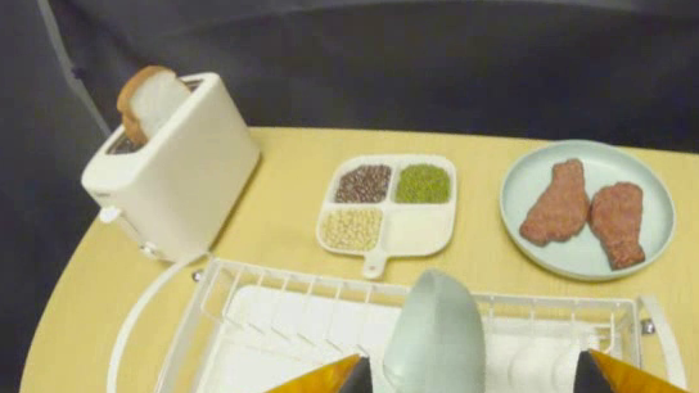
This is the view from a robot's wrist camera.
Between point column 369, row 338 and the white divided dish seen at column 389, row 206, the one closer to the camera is point column 369, row 338.
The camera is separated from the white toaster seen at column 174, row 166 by 46 cm.
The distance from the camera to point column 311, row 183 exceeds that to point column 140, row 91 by 12 cm.
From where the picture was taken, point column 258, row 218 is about 56 cm away.
